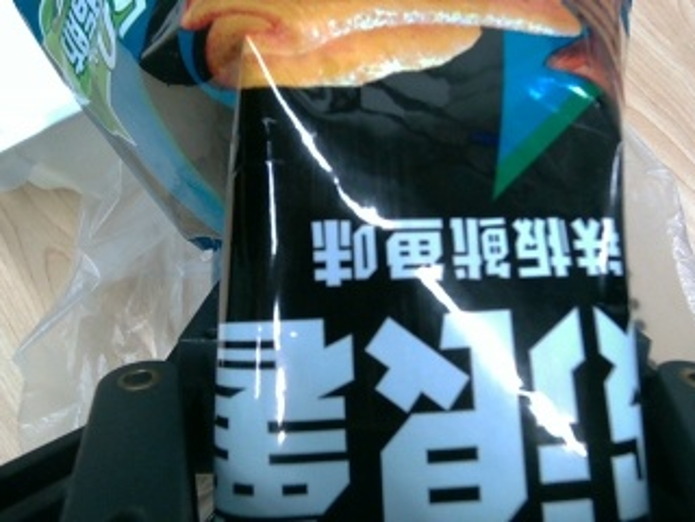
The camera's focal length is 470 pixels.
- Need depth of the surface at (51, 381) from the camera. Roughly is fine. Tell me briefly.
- Approximately 21cm.
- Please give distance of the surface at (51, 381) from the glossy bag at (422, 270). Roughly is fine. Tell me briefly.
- Around 21cm, point to point.
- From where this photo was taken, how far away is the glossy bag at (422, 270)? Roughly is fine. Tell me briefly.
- Approximately 6cm.
